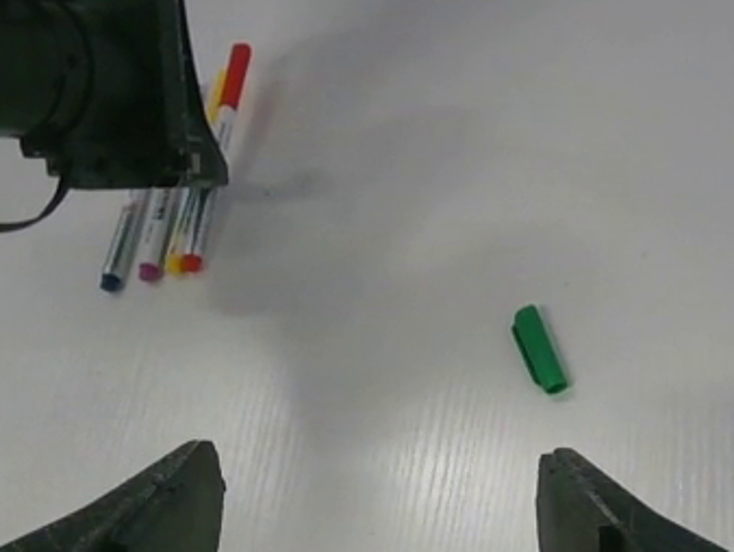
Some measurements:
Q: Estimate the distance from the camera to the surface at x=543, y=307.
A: 0.393 m
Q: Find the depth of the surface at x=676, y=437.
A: 0.340 m
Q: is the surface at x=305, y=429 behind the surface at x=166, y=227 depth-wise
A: No
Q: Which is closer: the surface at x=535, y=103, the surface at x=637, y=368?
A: The surface at x=637, y=368
